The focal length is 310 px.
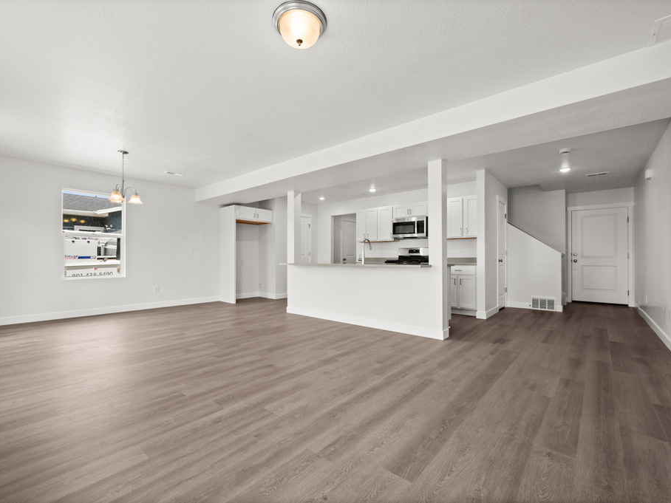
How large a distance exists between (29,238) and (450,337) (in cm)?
695

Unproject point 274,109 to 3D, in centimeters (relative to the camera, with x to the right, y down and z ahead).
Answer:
(-68, -158, 346)

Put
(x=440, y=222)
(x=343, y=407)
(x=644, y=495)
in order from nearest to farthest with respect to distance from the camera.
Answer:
(x=644, y=495), (x=343, y=407), (x=440, y=222)

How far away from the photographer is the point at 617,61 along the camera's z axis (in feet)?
8.34

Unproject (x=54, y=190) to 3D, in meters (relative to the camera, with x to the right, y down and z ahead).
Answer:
(-5.01, -1.09, 5.48)

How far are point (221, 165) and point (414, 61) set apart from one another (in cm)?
400

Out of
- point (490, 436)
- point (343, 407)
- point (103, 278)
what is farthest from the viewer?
point (103, 278)

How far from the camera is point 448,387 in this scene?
2.64 metres

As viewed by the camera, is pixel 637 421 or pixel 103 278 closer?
pixel 637 421

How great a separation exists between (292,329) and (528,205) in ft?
20.8

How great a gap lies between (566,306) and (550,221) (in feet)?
6.30

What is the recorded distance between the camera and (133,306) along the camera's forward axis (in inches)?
253

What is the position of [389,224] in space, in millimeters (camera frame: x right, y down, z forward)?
(1273, -636, 7499)

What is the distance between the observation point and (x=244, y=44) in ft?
7.88

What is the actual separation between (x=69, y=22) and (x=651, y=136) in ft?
20.1

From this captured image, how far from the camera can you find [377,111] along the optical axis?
3.50m

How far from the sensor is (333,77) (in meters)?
2.85

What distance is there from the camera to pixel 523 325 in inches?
198

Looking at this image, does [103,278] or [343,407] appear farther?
[103,278]

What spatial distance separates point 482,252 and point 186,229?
6.35 m

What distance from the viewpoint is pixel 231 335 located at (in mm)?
4355

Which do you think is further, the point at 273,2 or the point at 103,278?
the point at 103,278

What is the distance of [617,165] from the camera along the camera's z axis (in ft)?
17.4
